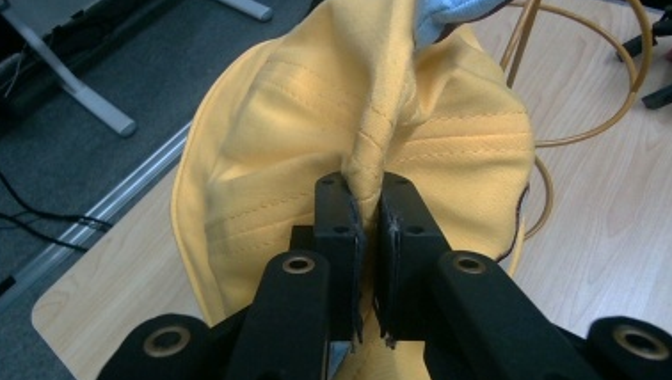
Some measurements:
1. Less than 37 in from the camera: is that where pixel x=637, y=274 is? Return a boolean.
True
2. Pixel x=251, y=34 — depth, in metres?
1.597 m.
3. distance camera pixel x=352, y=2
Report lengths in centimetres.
12.7 cm.
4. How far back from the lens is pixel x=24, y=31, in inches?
49.8 in.
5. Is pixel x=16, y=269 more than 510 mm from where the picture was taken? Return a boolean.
True
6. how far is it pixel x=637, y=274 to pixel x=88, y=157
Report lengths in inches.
60.8 in.
